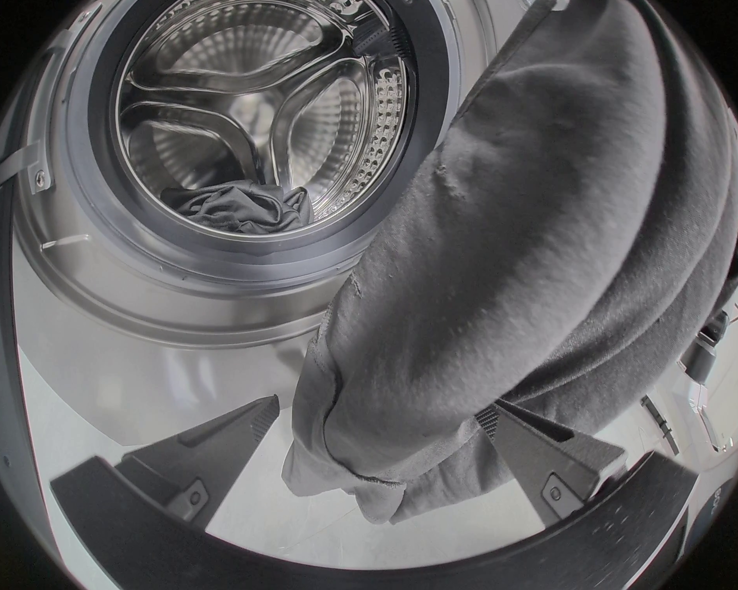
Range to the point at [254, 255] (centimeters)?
About 19.9cm.
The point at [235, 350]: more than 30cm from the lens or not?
No.
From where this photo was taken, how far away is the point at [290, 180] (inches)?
About 14.7in.
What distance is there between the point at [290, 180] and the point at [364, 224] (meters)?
About 0.267m.
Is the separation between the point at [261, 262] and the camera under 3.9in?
No.
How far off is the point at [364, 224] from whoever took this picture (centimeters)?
About 22.8cm.
